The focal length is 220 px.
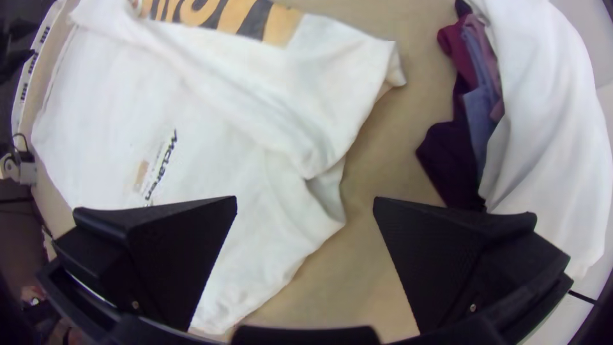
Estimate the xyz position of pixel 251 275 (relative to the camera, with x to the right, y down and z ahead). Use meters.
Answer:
(-0.052, 0.121, 0.176)

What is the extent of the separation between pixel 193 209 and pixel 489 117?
0.772ft

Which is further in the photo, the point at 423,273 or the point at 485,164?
the point at 485,164

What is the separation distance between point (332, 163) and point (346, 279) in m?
0.12

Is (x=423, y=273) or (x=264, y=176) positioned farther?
(x=264, y=176)

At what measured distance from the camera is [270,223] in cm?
18.1

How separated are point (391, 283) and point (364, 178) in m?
0.12

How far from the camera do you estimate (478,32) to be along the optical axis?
0.14 meters

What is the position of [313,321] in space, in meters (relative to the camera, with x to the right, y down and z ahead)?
(0.007, 0.192, 0.183)

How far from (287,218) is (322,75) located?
119mm

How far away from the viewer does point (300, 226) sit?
174 mm

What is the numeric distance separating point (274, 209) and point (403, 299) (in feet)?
0.59

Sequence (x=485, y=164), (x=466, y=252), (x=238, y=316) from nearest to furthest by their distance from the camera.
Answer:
(x=466, y=252)
(x=485, y=164)
(x=238, y=316)

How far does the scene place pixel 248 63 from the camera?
161mm

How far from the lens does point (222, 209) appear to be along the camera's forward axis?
0.09m

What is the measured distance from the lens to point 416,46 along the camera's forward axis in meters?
0.20

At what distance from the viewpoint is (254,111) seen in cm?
16.6

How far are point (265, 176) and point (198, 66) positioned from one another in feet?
0.37

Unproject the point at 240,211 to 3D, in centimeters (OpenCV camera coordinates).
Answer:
(-6.0, 5.8, 18.5)

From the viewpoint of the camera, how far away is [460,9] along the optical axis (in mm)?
197

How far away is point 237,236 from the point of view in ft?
0.60

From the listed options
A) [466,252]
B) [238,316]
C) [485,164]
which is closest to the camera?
[466,252]
